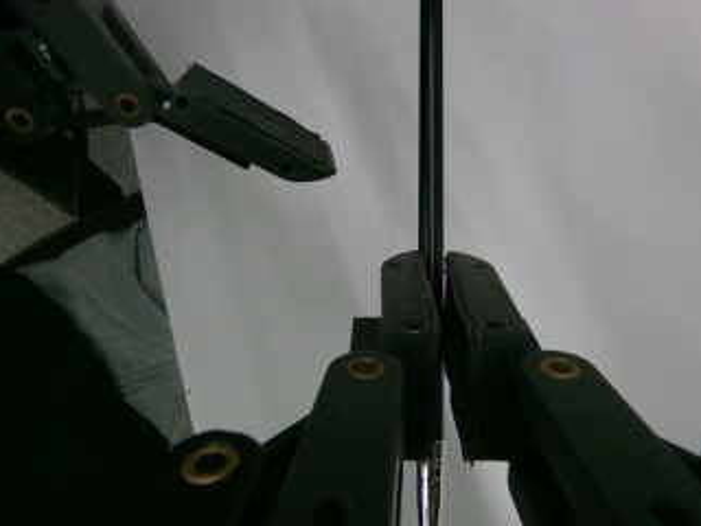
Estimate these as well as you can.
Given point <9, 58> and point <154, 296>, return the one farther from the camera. point <154, 296>
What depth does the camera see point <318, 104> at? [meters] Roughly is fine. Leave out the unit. 0.23
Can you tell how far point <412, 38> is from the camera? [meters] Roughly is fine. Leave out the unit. 0.22
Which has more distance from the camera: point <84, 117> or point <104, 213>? point <104, 213>
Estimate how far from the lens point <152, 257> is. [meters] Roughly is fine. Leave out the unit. 0.33
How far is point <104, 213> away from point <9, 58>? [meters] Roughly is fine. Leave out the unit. 0.33
